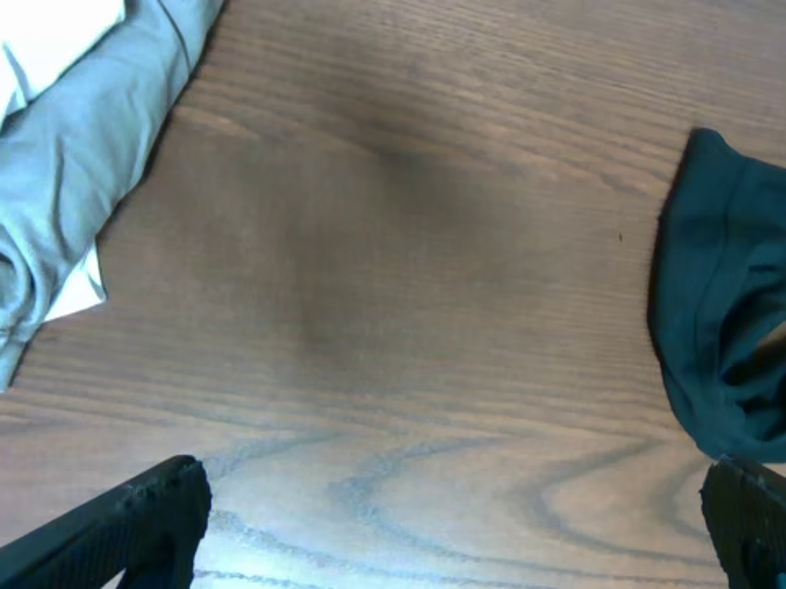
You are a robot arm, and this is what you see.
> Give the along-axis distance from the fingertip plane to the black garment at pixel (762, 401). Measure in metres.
0.242 m
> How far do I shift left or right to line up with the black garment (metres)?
right 0.221 m
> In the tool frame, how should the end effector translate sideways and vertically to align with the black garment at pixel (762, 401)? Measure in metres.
right 0.221 m / down 0.167 m
